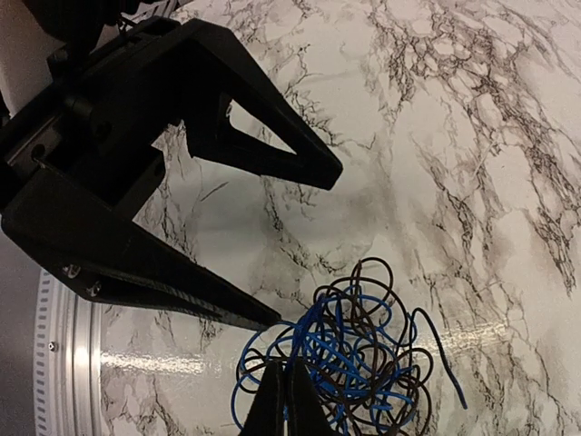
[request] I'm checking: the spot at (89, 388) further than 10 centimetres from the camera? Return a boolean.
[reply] True
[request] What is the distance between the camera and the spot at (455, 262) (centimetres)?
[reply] Approx. 18.7 centimetres
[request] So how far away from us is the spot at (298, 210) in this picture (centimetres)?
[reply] Approx. 23.4 centimetres
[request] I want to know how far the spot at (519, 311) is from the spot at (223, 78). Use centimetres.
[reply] Approx. 21.9 centimetres
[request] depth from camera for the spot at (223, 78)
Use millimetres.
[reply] Approx. 110 millimetres
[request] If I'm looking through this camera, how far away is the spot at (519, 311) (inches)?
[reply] Approx. 6.3 inches
